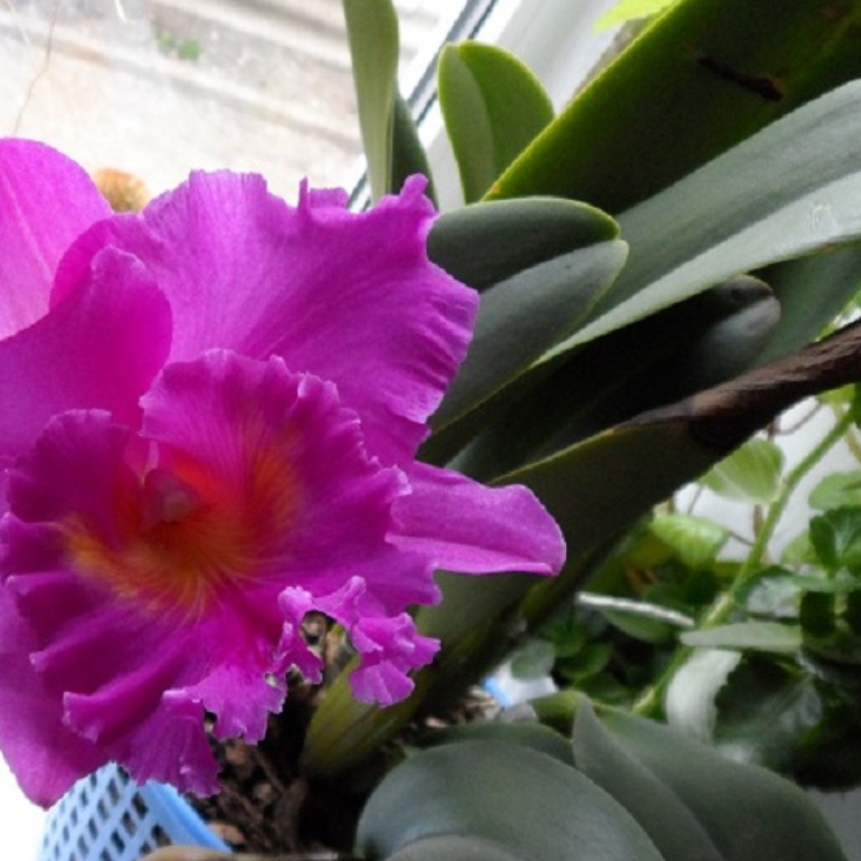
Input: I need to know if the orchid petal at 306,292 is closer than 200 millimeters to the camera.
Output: no
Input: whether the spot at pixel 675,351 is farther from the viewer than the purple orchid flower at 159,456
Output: yes
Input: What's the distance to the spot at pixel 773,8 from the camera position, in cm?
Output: 41.7 centimeters
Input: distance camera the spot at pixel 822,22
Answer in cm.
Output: 41.9 centimeters
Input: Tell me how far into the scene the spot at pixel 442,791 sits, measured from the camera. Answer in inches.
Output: 16.7 inches
